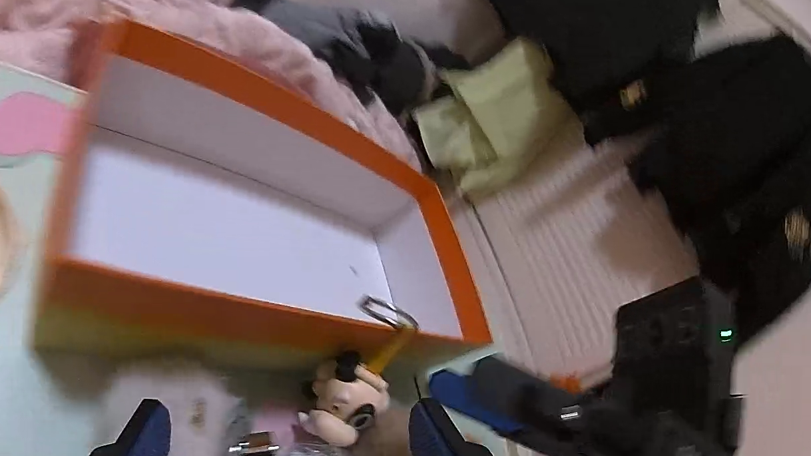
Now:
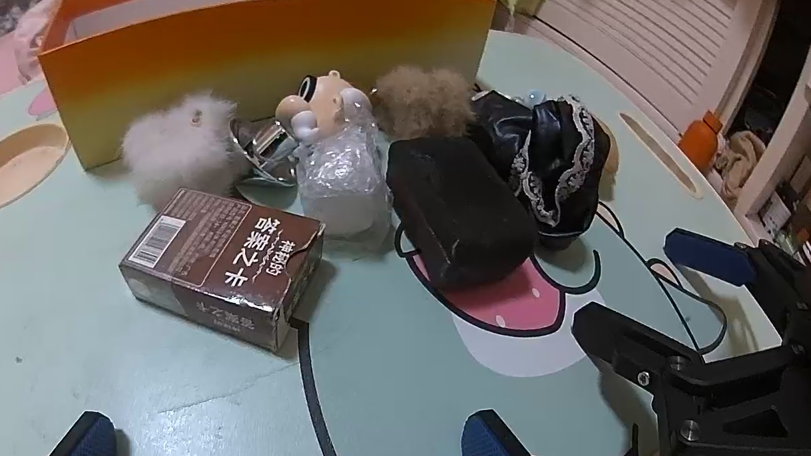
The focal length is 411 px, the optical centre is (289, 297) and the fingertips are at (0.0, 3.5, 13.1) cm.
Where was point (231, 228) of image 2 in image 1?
out of view
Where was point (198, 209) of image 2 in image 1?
out of view
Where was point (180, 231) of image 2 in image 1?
out of view
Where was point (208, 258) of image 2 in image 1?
out of view
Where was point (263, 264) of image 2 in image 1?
out of view
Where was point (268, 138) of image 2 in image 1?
[258, 447]
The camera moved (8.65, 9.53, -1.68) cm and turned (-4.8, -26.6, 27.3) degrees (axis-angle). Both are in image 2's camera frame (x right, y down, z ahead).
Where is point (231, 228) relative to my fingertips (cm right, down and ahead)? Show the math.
In image 1: out of view, so can't triangulate
Estimated depth ≈ 12.4 cm
Right of the camera = (x - centre x) * depth / focal length = (231 - 289) * 12.4 / 411 = -1.7 cm
Down from the camera = (y - centre y) * depth / focal length = (228 - 297) * 12.4 / 411 = -2.1 cm
From the fingertips = (right, down, depth) - fingertips = (-1.7, -2.1, 12.4) - (0.0, 3.5, 13.1) = (-1.7, -5.6, -0.7) cm
Between the fingers? no
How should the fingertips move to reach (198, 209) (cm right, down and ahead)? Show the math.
In image 1: out of view, so can't triangulate
Estimated depth ≈ 13.0 cm
Right of the camera ≈ -3.0 cm
Down from the camera ≈ -2.9 cm
From the fingertips = (right, down, depth) - fingertips = (-3.0, -2.9, 13.0) - (0.0, 3.5, 13.1) = (-3.0, -6.4, -0.1) cm
Between the fingers? no
